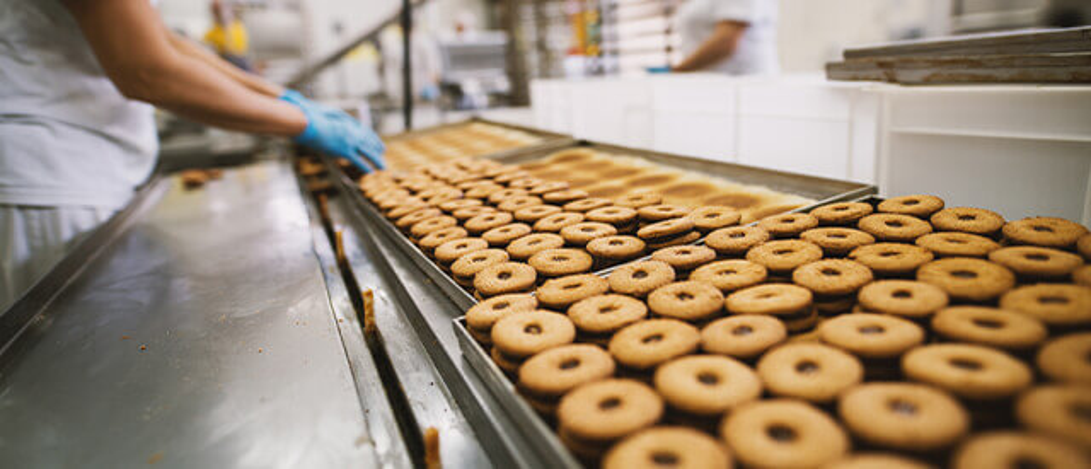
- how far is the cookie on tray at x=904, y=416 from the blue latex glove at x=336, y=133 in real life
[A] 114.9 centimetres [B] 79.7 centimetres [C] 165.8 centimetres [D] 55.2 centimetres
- [B] 79.7 centimetres
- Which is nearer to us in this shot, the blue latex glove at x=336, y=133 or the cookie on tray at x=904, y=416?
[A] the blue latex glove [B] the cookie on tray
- [B] the cookie on tray
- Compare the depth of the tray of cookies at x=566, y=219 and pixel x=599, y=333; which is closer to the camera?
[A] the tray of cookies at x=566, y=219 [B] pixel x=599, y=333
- [B] pixel x=599, y=333
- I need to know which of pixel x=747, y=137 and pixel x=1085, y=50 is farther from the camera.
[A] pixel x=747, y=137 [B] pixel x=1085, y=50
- [A] pixel x=747, y=137
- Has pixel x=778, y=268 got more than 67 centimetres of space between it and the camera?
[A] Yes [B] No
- [B] No
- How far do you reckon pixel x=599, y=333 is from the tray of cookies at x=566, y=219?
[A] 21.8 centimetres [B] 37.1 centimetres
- [A] 21.8 centimetres
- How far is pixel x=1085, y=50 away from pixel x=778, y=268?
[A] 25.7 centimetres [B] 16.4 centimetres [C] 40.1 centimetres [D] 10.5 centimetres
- [C] 40.1 centimetres
